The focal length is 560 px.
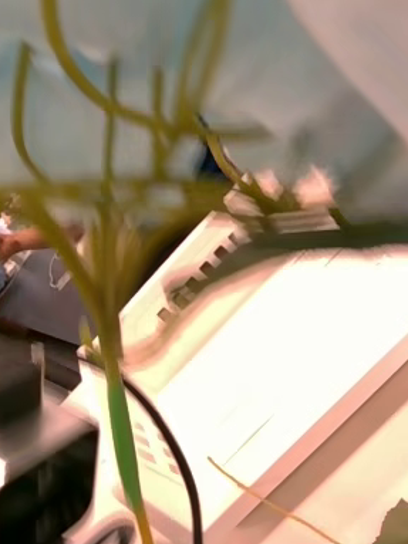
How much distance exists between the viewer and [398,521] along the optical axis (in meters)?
0.401

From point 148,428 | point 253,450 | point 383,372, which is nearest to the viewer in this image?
point 383,372

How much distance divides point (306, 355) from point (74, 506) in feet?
1.271

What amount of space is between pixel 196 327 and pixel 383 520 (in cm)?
33.0

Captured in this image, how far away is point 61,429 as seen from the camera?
0.181 metres

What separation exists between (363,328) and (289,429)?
0.115m

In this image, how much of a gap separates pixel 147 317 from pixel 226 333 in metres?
0.097

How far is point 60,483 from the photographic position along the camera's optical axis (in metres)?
0.183

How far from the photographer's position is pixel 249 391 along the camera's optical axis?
58.1 cm

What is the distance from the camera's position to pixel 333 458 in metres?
0.474

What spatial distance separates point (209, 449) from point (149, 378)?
0.502ft

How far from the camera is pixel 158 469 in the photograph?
0.530 metres

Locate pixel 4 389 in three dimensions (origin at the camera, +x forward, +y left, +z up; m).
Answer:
(0.168, 0.062, -0.037)

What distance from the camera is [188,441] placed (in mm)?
602

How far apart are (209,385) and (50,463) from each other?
47.0 centimetres

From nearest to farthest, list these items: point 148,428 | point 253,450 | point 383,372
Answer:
1. point 383,372
2. point 253,450
3. point 148,428

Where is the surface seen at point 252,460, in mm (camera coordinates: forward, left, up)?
(517, -45, -176)

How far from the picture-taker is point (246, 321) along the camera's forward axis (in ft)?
2.159

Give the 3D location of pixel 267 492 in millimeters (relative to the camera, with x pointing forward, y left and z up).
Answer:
(467, -54, -186)

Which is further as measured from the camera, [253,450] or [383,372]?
[253,450]

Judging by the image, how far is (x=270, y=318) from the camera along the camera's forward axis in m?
0.632
